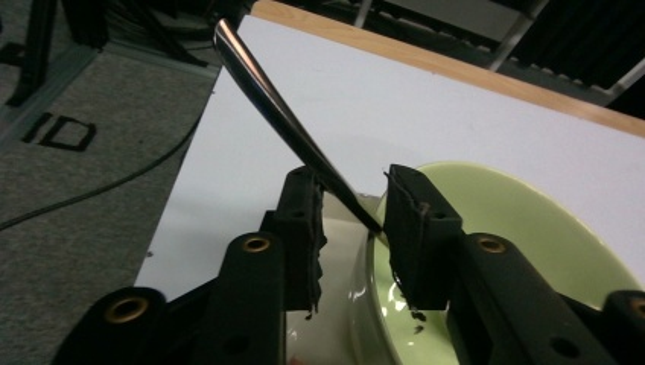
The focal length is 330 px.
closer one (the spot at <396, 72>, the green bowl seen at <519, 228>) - the green bowl seen at <519, 228>
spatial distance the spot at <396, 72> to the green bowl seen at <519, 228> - 21.1 centimeters
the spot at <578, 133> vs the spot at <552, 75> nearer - the spot at <578, 133>
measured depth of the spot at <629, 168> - 34.8 centimeters
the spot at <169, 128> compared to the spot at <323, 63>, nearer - the spot at <323, 63>
